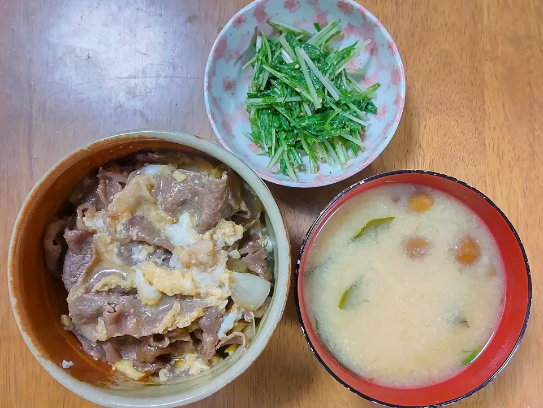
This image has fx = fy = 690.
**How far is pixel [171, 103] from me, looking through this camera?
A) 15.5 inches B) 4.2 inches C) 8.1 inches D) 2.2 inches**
A

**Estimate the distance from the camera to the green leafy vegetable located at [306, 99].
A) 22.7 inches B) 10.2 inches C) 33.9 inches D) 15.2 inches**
D

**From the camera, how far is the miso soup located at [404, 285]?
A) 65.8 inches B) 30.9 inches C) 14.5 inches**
C

